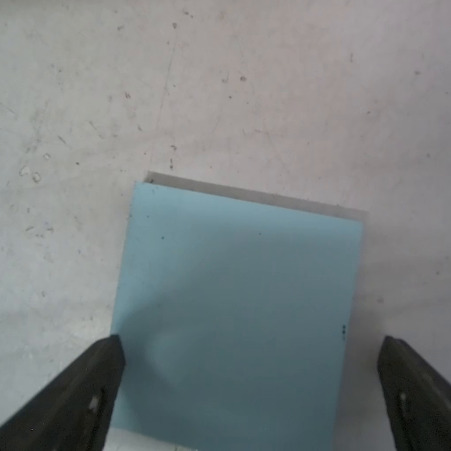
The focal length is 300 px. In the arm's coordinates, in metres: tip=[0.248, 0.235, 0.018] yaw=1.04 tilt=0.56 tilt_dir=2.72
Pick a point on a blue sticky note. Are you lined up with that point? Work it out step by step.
Blue sticky note: pixel (236, 284)
Spot straight below the gripper: (252, 352)
Gap right in the image ≈ -0.006 m
Gap up in the image ≈ 0.020 m
Image right, in the arm's axes = (cos(yaw), sin(yaw)) = (cos(1.04), sin(1.04)) = (0.506, 0.862)
Image up, in the arm's axes = (-sin(yaw), cos(yaw)) = (-0.862, 0.506)
Move = gap right × image right + gap up × image up = -0.006 × (0.506, 0.862) + 0.020 × (-0.862, 0.506) = (-0.020, 0.005) m
New position = tip + move = (0.248, 0.235) + (-0.020, 0.005) = (0.228, 0.240) m
Distance to move = √((-0.020)² + 0.005²) = 0.021 m
Lined up (within 0.02 m)? 0.021 ≥ 0.02, so no
